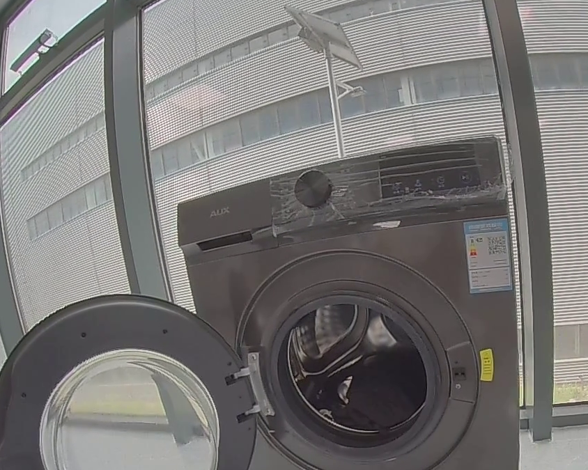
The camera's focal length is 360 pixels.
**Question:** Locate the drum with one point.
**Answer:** [373, 389]

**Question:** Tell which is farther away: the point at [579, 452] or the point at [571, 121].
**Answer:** The point at [571, 121].

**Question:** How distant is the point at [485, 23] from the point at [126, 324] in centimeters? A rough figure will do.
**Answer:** Roughly 133cm.

